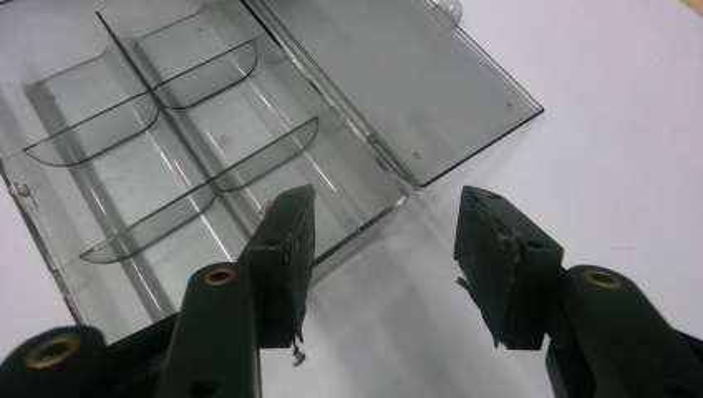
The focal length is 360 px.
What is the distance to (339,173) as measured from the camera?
0.642ft

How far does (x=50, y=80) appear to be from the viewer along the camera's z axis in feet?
0.654

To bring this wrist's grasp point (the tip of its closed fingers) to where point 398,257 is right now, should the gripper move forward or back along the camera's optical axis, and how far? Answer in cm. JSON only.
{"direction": "forward", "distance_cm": 7.1}

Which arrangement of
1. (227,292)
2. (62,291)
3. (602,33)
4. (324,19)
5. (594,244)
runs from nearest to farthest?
1. (227,292)
2. (62,291)
3. (594,244)
4. (324,19)
5. (602,33)

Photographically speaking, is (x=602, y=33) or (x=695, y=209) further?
(x=602, y=33)

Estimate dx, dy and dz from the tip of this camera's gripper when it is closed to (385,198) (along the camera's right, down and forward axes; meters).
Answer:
(0.010, -0.007, 0.081)

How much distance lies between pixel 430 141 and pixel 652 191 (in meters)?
0.137

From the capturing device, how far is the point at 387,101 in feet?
0.710

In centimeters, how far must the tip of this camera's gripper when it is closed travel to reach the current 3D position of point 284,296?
4.7

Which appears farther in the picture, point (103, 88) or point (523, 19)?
point (523, 19)

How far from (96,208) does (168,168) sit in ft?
0.124

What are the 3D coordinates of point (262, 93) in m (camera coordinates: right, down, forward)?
(-0.051, -0.061, 0.209)

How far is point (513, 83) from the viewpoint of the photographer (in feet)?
0.758

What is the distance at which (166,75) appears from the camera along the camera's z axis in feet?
0.681

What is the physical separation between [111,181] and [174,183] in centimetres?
3.1

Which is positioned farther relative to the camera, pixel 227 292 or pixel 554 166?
pixel 554 166

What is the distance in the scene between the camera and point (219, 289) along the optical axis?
0.066 metres

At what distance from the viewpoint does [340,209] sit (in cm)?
18.9

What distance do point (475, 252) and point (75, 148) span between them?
200 millimetres

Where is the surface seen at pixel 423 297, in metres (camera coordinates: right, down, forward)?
(0.036, 0.049, 0.178)

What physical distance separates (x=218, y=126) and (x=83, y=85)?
80mm

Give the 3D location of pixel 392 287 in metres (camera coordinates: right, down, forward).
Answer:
(0.020, 0.044, 0.178)

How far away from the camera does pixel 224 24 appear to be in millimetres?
225

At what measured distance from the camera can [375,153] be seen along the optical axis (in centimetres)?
20.3

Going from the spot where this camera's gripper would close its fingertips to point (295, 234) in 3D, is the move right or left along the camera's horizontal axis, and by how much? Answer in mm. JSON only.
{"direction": "left", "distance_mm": 21}

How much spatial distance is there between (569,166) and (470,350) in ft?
0.408

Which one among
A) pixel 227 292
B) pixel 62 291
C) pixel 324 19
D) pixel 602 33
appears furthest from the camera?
pixel 602 33
